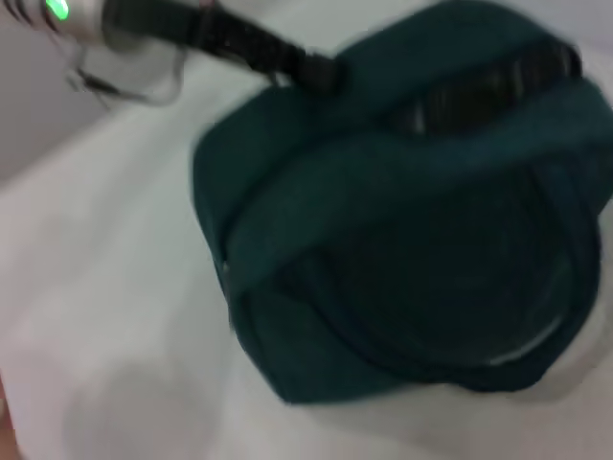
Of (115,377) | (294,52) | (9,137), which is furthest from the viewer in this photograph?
(9,137)

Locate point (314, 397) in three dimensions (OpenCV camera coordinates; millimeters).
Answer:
(1, 106, 371)

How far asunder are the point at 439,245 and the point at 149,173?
437 millimetres

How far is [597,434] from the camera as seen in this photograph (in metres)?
0.328

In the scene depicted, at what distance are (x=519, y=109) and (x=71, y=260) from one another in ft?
1.528

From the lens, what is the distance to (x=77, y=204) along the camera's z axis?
642mm

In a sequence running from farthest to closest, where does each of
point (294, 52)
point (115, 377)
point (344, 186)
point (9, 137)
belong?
point (9, 137) → point (115, 377) → point (294, 52) → point (344, 186)

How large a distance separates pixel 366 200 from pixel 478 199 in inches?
2.04

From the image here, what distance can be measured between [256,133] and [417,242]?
0.361 ft

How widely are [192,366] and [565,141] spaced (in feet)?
1.039

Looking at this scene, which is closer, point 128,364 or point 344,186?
point 344,186

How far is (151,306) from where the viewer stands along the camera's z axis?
0.512 meters

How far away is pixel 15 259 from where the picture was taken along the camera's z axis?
0.620 meters

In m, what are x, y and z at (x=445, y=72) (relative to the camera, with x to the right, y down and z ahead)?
(0.068, -0.081, 0.296)

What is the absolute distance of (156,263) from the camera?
1.784 ft

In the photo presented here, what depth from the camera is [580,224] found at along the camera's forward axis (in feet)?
0.930

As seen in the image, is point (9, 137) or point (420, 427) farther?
point (9, 137)

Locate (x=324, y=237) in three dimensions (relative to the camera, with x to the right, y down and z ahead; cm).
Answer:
(0.5, 0.2, 26.2)

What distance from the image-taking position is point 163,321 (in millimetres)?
496

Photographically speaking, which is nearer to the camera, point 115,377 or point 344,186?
point 344,186

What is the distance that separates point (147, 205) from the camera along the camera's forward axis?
60.0 cm

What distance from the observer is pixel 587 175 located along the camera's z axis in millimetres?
279

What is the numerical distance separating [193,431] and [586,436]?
25.8 cm
